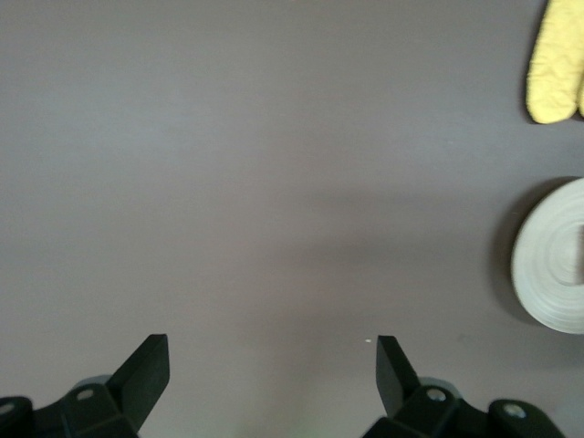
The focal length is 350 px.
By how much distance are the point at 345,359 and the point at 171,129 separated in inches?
20.57

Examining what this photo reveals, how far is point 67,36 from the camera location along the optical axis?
0.54 meters

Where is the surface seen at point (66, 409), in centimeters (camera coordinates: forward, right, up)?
(9.8, -6.4, -5.2)

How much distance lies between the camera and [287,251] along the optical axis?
62.8 cm

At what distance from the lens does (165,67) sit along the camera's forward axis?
0.56m

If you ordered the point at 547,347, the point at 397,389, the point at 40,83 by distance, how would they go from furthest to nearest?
the point at 547,347 → the point at 40,83 → the point at 397,389

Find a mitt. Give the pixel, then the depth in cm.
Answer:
(557, 64), 60.2 cm

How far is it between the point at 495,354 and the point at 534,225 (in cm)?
27.0

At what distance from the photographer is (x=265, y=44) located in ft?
1.85

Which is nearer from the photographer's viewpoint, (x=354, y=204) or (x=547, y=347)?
(x=354, y=204)

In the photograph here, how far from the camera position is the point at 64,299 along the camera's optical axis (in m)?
0.61

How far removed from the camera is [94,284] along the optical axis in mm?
607

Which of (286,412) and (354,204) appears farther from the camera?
(286,412)

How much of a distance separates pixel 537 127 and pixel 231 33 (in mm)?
558

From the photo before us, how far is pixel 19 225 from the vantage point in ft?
1.90

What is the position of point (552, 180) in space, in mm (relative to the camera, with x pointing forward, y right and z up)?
(655, 482, 80)

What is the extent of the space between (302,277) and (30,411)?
0.55 meters

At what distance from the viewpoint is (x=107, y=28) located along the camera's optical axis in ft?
1.77
